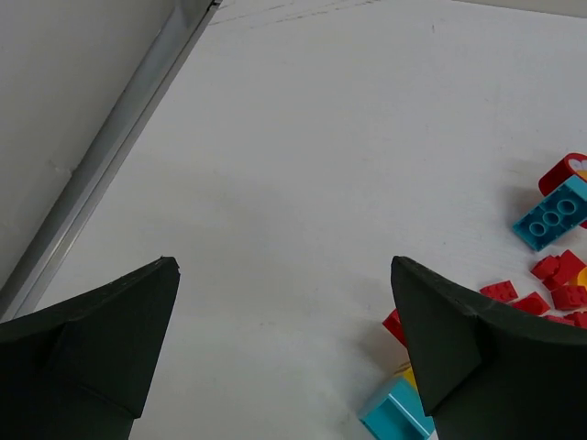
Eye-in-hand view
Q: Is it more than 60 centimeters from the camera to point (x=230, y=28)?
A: No
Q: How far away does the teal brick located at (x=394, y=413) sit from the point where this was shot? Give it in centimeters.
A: 21.9 centimeters
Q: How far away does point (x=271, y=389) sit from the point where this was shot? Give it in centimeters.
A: 27.8 centimeters
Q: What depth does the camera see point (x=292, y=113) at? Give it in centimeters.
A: 40.5 centimeters
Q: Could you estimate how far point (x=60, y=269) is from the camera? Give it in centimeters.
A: 33.0 centimeters
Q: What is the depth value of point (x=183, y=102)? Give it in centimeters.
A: 42.0 centimeters
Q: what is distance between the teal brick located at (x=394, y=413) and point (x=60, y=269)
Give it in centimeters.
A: 31.0 centimeters
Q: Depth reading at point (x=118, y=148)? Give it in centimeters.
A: 41.1 centimeters
